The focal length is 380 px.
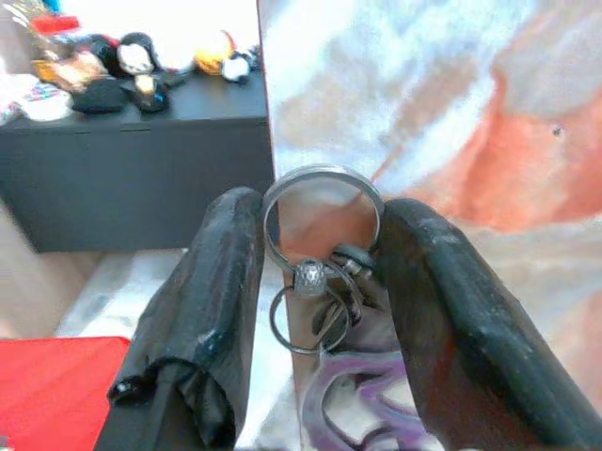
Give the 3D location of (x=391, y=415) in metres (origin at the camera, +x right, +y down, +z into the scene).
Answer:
(0.028, 0.061, 0.117)

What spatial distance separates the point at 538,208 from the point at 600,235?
1.9cm

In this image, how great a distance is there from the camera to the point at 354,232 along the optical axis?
0.352 feet

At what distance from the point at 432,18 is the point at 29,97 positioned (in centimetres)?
96.6

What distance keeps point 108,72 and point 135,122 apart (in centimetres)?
26.6

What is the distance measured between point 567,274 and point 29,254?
1.09 m

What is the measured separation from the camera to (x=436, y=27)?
0.09 m

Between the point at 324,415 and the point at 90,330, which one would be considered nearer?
the point at 324,415

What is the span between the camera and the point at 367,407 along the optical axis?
115mm

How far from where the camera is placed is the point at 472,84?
0.305ft

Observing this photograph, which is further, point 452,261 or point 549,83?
point 549,83

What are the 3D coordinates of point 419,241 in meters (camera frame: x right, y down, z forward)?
(0.023, 0.004, 0.075)

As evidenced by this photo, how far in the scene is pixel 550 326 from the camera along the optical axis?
121mm

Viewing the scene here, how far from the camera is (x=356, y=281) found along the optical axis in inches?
4.18

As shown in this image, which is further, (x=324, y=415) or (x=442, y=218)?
(x=324, y=415)

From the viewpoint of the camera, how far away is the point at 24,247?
90.6cm

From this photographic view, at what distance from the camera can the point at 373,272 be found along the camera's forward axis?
103mm
